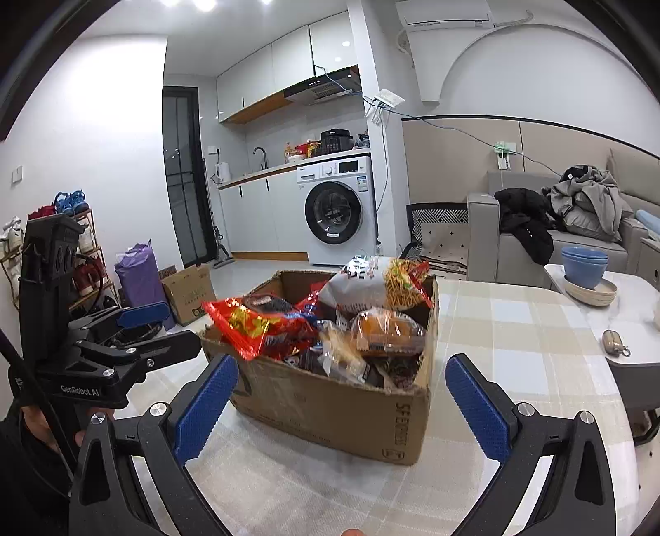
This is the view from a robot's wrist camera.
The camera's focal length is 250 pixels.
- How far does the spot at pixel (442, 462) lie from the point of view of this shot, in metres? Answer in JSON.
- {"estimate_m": 0.19}
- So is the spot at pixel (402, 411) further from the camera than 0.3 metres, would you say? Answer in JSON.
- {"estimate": false}
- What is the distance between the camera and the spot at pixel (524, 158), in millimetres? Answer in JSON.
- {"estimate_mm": 2108}
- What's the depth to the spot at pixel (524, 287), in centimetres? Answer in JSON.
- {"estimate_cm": 49}
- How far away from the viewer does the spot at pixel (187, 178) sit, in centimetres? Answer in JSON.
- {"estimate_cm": 275}
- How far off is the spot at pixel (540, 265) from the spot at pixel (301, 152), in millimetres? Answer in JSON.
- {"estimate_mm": 2825}
